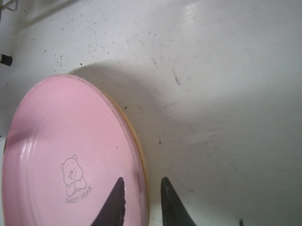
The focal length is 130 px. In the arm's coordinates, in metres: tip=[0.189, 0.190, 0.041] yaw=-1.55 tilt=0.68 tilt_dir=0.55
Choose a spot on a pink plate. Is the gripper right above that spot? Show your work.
Pink plate: pixel (60, 127)
Going straight down, the gripper lands at: (141, 183)
Offset right in the image: about -0.105 m
Offset up in the image: about 0.039 m
Image right, in the arm's axes = (cos(yaw), sin(yaw)) = (cos(-1.55), sin(-1.55)) = (0.021, -1.000)
Image up, in the arm's axes = (-sin(yaw), cos(yaw)) = (1.000, 0.021)
Move = offset right * image right + offset up * image up = -0.105 * (0.021, -1.000) + 0.039 * (1.000, 0.021) = (0.037, 0.106) m
New position = tip + move = (0.189, 0.190) + (0.037, 0.106) = (0.226, 0.296) m
Distance to move = sqrt(0.037^2 + 0.106^2) = 0.112 m
Lined up (within 0.02 m)? 0.112 >= 0.02, so no
